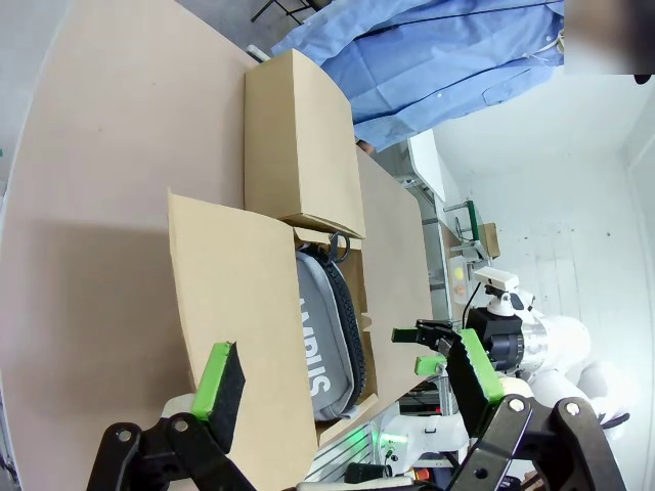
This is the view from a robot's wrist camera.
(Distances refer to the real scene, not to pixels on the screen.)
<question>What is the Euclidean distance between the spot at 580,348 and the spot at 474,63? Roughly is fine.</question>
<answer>616 mm.</answer>
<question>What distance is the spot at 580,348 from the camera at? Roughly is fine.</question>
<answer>511 mm.</answer>
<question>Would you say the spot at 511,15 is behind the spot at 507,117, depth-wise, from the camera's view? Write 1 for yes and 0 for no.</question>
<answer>0</answer>
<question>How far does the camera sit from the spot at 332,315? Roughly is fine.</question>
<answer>430 mm.</answer>
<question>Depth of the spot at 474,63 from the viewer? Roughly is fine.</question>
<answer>701 mm.</answer>
